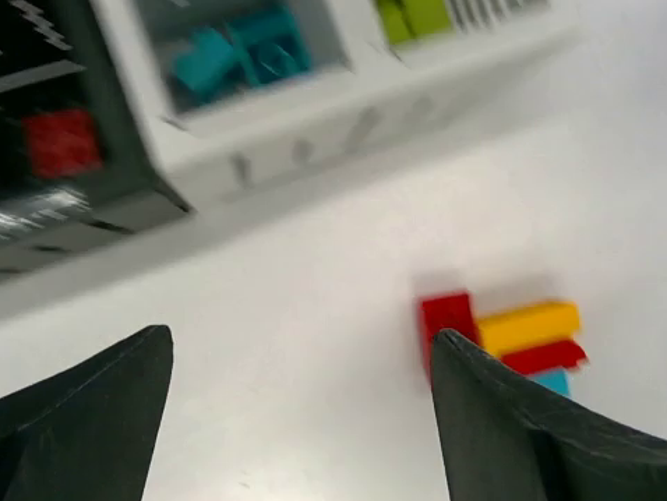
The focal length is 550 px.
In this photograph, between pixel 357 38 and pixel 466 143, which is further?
pixel 466 143

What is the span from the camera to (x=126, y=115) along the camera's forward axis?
0.21 metres

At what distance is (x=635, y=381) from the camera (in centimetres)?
37.6

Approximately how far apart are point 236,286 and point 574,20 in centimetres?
22.6

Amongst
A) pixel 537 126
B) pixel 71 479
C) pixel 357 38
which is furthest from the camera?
pixel 537 126

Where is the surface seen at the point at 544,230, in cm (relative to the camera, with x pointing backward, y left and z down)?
(-36.9, -14.1, -1.3)

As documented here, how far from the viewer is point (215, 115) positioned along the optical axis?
0.691 feet

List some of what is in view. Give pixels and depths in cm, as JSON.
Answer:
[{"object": "containers", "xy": [335, 127], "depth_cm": 24.0}, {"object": "red brick", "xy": [62, 141], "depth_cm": 28.9}]

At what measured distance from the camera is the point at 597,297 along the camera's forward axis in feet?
1.23

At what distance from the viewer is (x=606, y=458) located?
6.2 centimetres

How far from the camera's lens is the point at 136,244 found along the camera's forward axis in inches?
12.97

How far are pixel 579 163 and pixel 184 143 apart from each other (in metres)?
0.28

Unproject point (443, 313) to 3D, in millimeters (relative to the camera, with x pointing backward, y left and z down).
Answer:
(-336, -67, 39)

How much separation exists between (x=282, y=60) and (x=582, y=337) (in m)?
0.27

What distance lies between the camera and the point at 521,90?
369 millimetres

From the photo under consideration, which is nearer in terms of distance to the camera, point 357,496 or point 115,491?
point 115,491

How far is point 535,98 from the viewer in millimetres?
370

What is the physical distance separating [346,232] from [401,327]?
0.231ft
